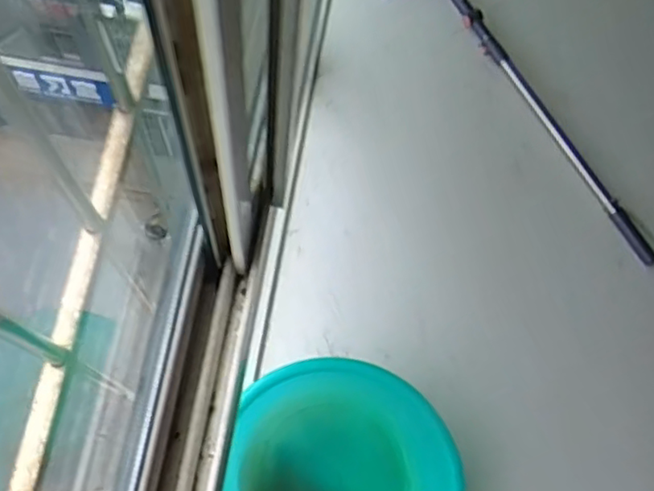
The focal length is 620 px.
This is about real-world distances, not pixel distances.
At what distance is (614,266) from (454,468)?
53.8cm

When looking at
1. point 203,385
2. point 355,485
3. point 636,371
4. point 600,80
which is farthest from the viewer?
point 600,80

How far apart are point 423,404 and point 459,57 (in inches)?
27.10

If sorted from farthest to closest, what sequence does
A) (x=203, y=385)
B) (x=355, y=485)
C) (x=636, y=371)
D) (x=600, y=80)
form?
(x=600, y=80) > (x=636, y=371) > (x=355, y=485) > (x=203, y=385)

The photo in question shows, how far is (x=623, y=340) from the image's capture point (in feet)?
3.887

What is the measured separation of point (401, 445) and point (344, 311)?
0.256 m

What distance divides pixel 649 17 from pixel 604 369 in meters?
0.647

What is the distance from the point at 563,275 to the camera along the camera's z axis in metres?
1.240

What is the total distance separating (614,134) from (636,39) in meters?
0.171

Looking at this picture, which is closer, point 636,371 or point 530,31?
point 636,371

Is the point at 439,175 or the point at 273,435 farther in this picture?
the point at 439,175

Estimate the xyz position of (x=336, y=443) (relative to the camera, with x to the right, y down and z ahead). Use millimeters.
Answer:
(16, 324, 991)

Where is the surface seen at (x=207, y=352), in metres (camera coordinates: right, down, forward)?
(-0.119, 0.108, 0.607)

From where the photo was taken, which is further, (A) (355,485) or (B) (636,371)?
(B) (636,371)

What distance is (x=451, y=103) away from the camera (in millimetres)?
1250

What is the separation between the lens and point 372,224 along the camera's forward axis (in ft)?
3.938

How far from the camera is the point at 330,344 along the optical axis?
1094mm

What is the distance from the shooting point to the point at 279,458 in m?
1.004

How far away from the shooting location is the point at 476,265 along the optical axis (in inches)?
49.48

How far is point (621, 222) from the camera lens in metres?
1.204

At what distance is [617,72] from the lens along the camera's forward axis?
1.261 metres

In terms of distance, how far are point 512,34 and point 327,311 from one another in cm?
78.5

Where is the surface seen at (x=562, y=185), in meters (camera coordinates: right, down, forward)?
(0.439, -0.109, 1.216)
